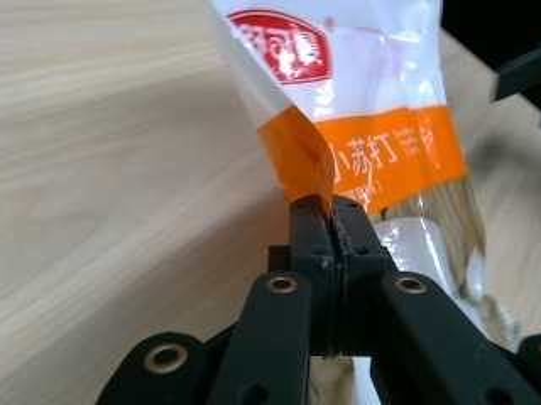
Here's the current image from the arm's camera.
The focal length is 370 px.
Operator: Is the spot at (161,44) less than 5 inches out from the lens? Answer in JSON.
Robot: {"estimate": false}
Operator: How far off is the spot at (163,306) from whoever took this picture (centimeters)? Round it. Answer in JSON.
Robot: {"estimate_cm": 13}
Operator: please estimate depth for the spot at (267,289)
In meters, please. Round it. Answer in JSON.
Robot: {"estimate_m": 0.07}
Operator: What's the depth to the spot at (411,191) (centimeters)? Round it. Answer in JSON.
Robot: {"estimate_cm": 14}
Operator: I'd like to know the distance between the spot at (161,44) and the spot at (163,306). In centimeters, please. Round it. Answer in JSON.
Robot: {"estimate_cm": 15}
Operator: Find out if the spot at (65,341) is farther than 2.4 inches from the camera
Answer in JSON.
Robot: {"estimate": true}
